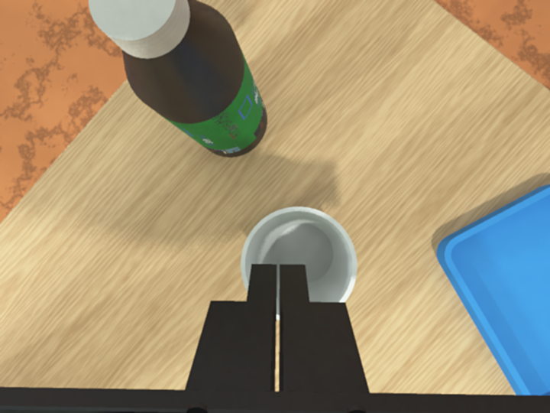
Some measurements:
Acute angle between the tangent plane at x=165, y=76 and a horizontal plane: 66°
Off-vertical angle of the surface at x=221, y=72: 24°
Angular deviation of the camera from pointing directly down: 7°
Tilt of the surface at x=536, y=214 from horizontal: 0°
